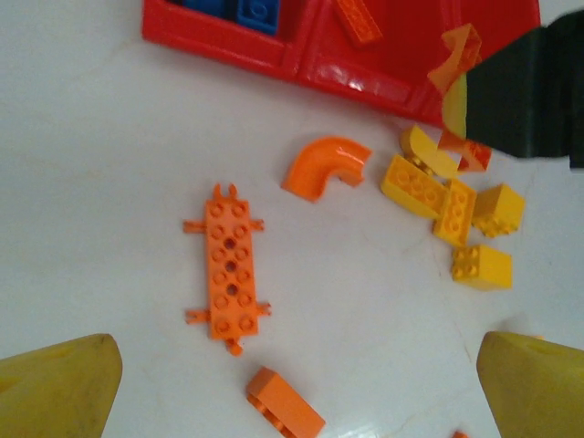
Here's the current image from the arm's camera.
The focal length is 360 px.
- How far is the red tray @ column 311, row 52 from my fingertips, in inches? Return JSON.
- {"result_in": 9.9}
